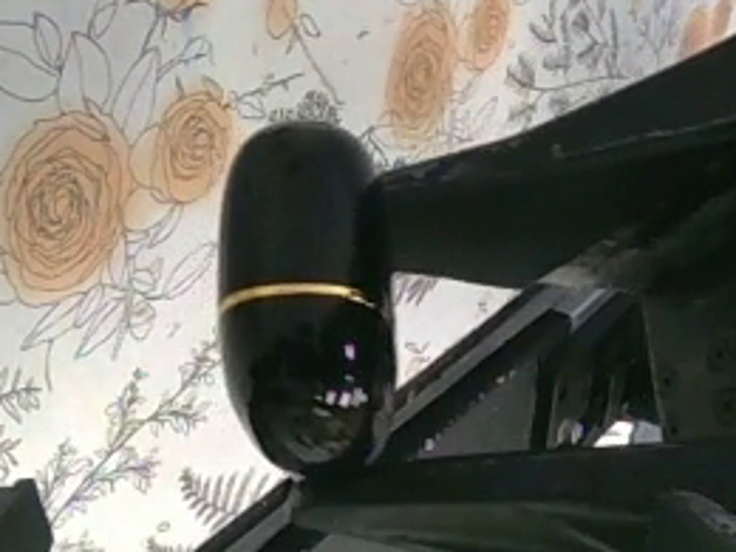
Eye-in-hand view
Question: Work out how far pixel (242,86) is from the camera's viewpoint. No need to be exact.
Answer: around 30 centimeters

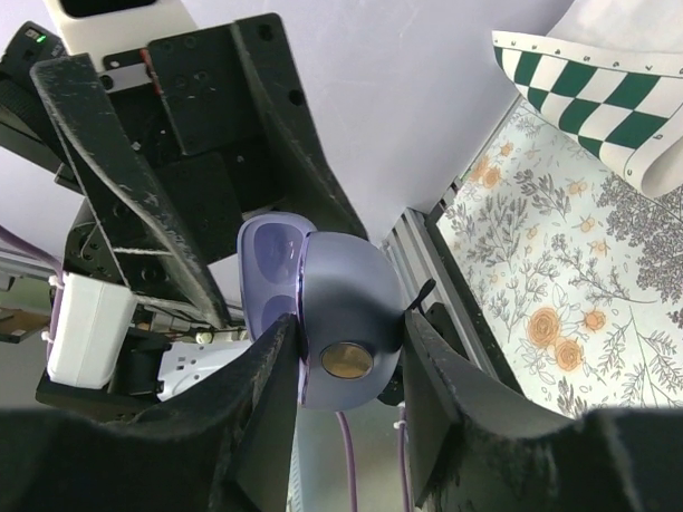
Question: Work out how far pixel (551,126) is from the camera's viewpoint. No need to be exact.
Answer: around 53 centimeters

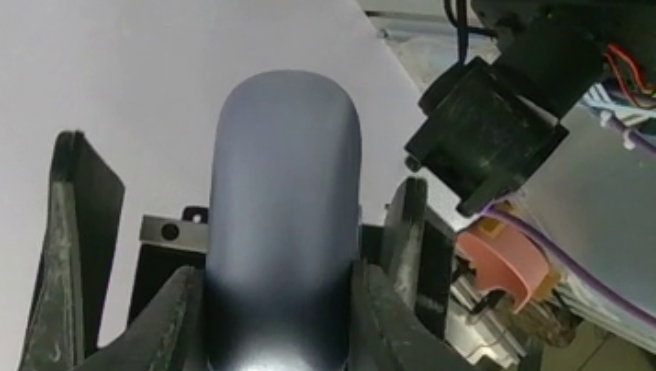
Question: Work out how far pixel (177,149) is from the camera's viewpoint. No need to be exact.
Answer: around 79 centimeters

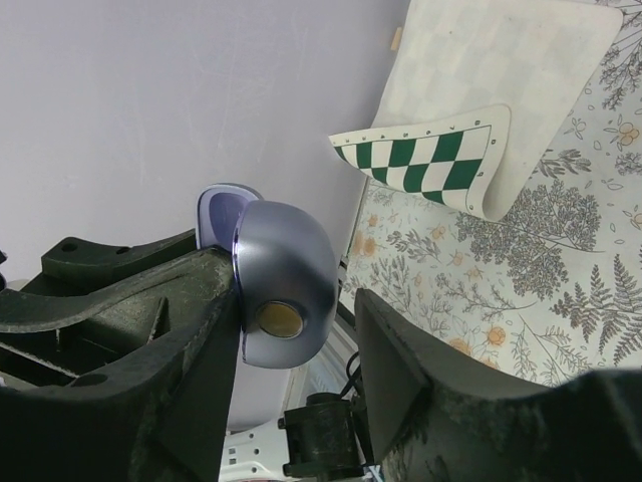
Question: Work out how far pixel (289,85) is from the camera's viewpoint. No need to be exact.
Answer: around 66 centimeters

